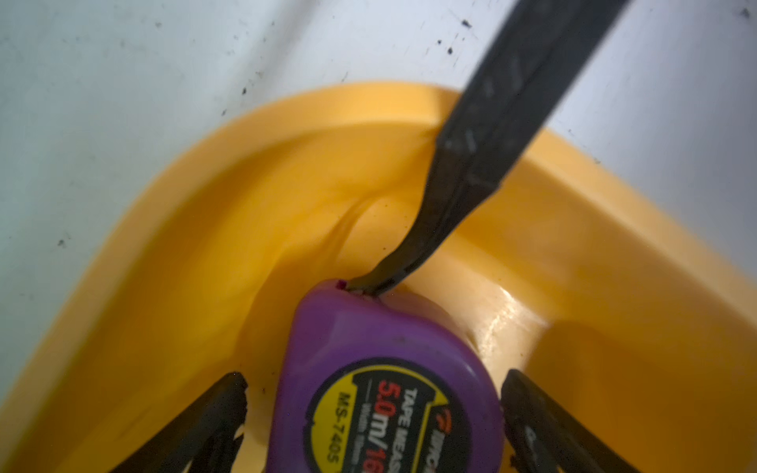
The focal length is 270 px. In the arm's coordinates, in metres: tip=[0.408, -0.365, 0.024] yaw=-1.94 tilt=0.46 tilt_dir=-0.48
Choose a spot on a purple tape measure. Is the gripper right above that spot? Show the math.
Purple tape measure: pixel (380, 368)
Spot straight below the gripper: (374, 383)
Offset right in the picture ≈ 0.000 m
Offset up in the picture ≈ 0.018 m
Picture right, in the arm's axes = (cos(yaw), sin(yaw)) = (cos(-1.94), sin(-1.94)) = (-0.361, -0.933)
Picture up, in the arm's axes = (-sin(yaw), cos(yaw)) = (0.933, -0.361)
Move = offset right * picture right + offset up * picture up = 0.000 * (-0.361, -0.933) + 0.018 * (0.933, -0.361) = (0.017, -0.006) m
New position = tip + move = (0.408, -0.365) + (0.017, -0.006) = (0.425, -0.371) m
Length of the move = sqrt(0.017^2 + (-0.006)^2) = 0.018 m
Lined up (within 0.02 m)? 0.018 < 0.02, so yes
